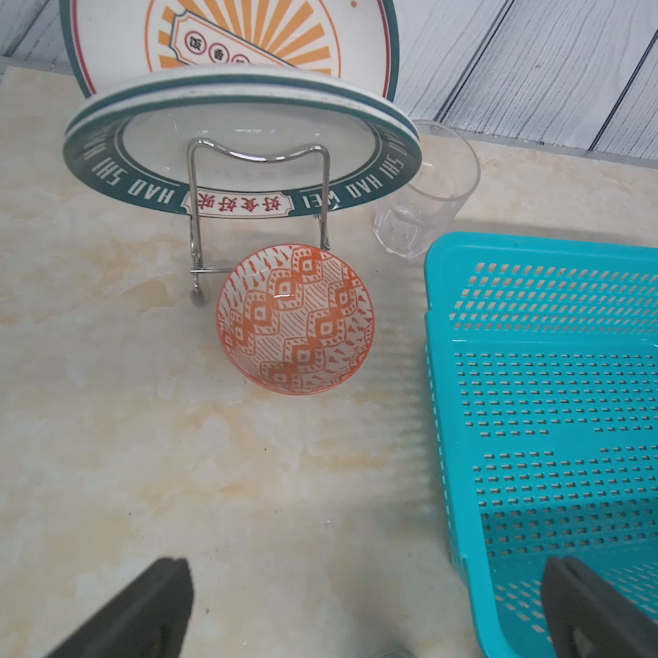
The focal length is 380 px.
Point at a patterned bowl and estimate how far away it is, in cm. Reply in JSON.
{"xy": [294, 306], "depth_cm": 32.9}
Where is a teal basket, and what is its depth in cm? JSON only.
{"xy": [652, 441], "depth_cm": 37.4}
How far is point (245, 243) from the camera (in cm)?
35.4
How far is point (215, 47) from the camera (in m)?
0.24
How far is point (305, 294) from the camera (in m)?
0.33
